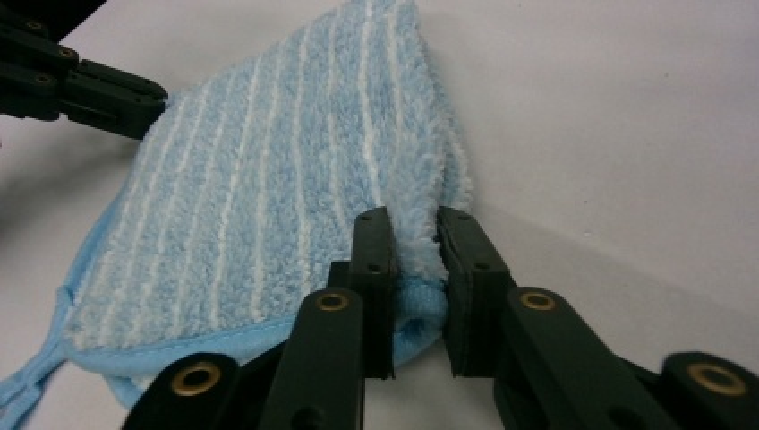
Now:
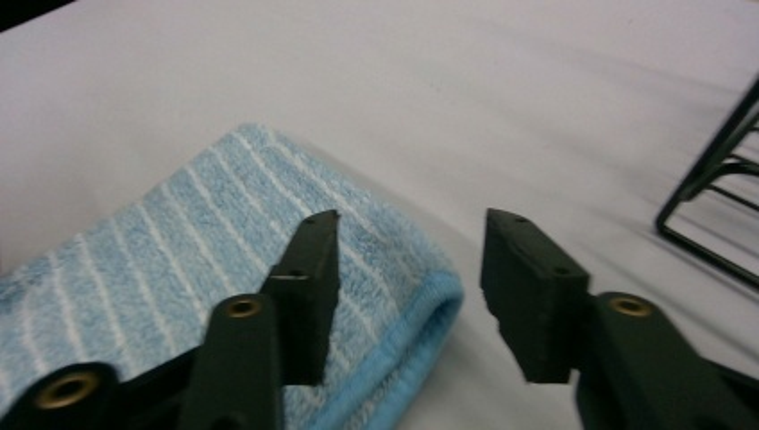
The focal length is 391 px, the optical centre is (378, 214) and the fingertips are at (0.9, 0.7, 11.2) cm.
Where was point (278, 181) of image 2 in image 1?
[364, 65]
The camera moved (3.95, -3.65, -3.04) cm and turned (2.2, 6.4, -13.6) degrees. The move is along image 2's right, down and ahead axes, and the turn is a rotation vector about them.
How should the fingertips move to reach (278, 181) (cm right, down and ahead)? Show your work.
Match in image 1: (364, 65)
Lens distortion: small
Corrected for the turn = (364, 65) rotated by (-2.2, -6.4, 13.6) degrees = (354, 77)
Shift in y = 77 - 181 = -104 px
Pixels from centre = 77 - 214 = -137 px
Depth = (focal length * move down - pixels from centre * move ahead) / shift = (391 * (-3.65) - (-137) * (-3.04)) / (-104) = (-1427.15 - 416.48) / (-104) = -1843.63 / (-104) = 17.7 cm
Right of the camera = (x - centre x) * depth / focal length = (278 - 378) * 17.7 / 391 = -4.5 cm
Down from the camera = (y - centre y) * depth / focal length = (181 - 214) * 17.7 / 391 = -1.5 cm
Offset = (right, down, depth) - fingertips = (-4.5, -1.5, 17.7) - (0.9, 0.7, 11.2) = (-5.4, -2.2, 6.5) cm
Would the fingertips close on that exact spot? no
